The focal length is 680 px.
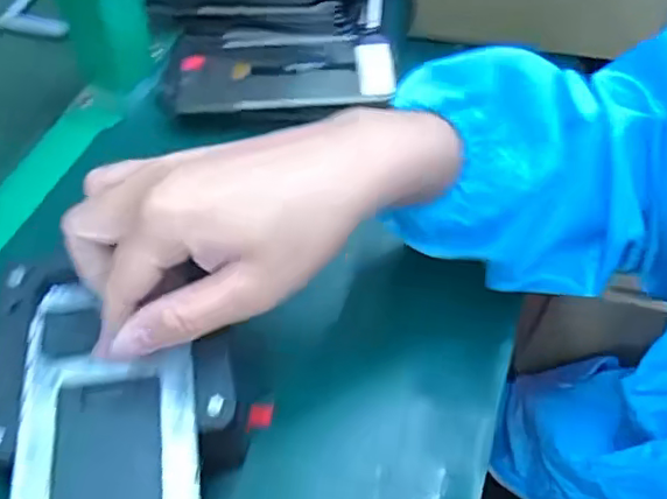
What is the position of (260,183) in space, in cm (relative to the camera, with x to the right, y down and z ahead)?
(-3.1, -2.8, 28.1)

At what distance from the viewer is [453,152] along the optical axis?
0.305 m

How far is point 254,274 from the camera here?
0.279 meters

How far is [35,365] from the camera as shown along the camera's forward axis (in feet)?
1.023

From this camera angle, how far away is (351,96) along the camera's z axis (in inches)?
18.44

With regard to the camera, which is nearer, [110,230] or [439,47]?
[110,230]

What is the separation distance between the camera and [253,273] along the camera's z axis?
278 mm

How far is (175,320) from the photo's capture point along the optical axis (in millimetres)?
279

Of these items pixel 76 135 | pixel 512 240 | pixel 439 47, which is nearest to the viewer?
pixel 512 240

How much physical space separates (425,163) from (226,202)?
0.298 feet

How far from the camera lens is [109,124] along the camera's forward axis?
0.478 m

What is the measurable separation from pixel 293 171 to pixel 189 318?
0.075 meters

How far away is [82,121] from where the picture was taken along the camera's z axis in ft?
1.611

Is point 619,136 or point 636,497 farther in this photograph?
point 619,136

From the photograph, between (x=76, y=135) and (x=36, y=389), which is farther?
(x=76, y=135)

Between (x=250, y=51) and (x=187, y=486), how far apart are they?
0.329 m

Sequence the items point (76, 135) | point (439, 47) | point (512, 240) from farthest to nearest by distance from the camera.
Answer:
point (439, 47) > point (76, 135) > point (512, 240)

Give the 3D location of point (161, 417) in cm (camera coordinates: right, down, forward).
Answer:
(-7.8, 7.5, 30.7)

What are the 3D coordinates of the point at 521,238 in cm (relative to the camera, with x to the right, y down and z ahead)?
(9.2, -0.6, 33.4)

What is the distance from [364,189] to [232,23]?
297mm

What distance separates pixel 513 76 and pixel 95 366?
23.5 cm

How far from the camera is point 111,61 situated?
483mm

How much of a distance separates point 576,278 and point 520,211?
85mm
